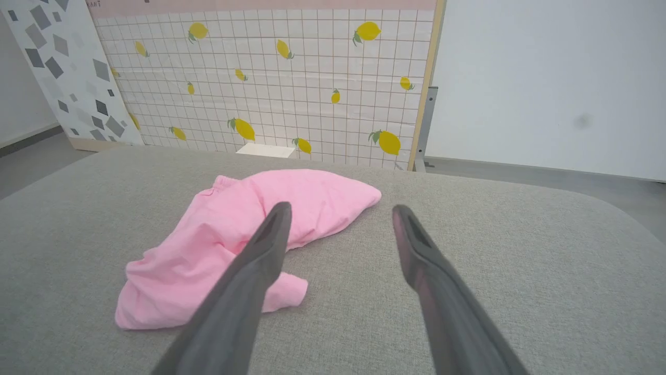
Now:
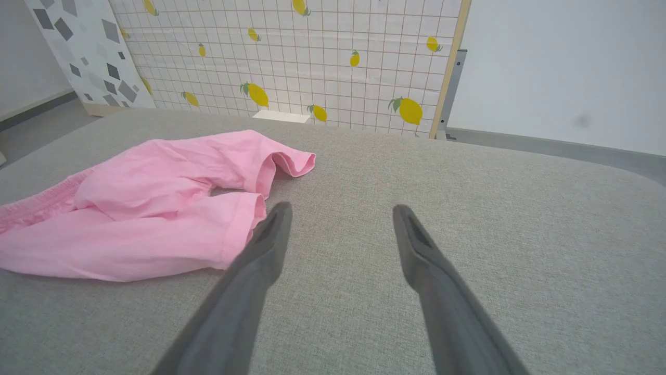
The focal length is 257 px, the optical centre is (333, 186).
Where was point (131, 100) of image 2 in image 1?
[118, 134]
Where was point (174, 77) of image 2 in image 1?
[163, 113]
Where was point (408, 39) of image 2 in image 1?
[383, 79]
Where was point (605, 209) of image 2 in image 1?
[559, 231]
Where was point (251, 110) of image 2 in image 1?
[238, 143]
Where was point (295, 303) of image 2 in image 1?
[277, 331]
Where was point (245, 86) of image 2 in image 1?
[232, 121]
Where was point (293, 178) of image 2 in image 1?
hidden
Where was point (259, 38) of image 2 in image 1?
[246, 78]
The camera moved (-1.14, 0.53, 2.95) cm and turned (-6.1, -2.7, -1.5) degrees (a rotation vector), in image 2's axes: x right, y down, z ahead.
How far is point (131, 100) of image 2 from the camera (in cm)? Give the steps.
Same point in image 1: (118, 134)
Lens distortion: too large to triangulate
Depth ≈ 120.1 cm
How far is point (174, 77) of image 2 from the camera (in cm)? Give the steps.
Same point in image 1: (163, 113)
Lens distortion: small
Without the rotation = (163, 113) rotated by (6.1, 2.7, 1.5) degrees = (176, 81)
Disparity in y = 81 − 77 = 4 px, too small to triangulate
Depth ≈ 105.9 cm
